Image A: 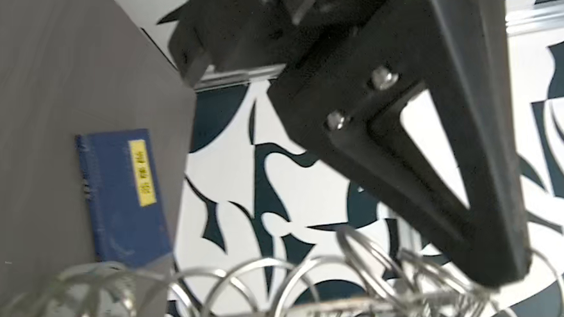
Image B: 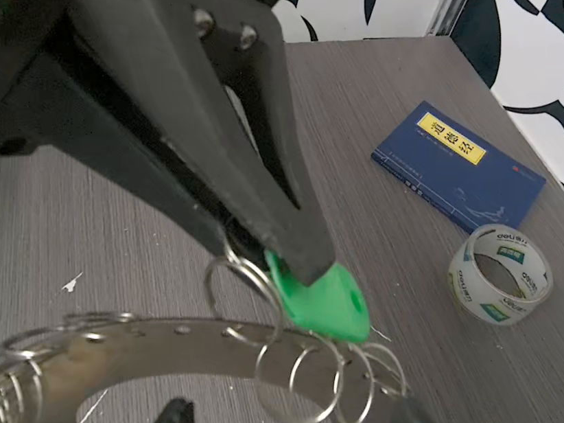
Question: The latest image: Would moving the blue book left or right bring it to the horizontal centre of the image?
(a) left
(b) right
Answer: a

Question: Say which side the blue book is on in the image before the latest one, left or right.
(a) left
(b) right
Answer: a

